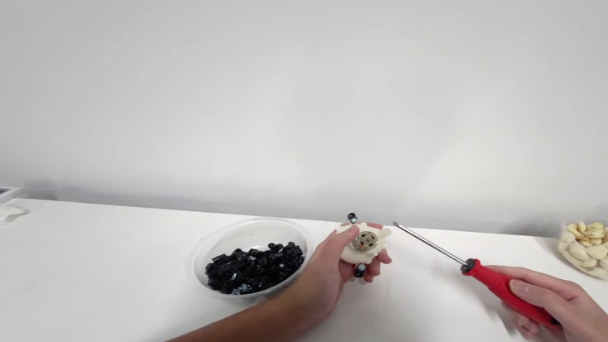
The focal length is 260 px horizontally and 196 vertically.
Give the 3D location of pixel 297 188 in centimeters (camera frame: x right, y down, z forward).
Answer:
(-1.0, 4.5, 51.0)

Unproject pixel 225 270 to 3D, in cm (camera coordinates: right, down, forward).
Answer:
(-9.1, 16.1, 35.1)

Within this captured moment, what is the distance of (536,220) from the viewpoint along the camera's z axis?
0.442 metres

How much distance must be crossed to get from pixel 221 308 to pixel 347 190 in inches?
10.94

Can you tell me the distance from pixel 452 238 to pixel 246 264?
321 millimetres

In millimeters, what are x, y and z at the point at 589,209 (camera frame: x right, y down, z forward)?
(581, 107, 419)

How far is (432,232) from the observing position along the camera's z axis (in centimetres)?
41.5

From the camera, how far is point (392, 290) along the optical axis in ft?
1.076

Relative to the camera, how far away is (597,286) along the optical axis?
0.289m

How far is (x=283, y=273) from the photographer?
350 mm

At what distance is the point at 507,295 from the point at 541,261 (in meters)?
0.188

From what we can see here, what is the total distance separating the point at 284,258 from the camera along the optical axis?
1.167 ft

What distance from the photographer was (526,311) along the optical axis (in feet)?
0.724

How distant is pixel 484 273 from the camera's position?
243 millimetres

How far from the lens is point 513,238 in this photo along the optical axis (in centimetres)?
38.1
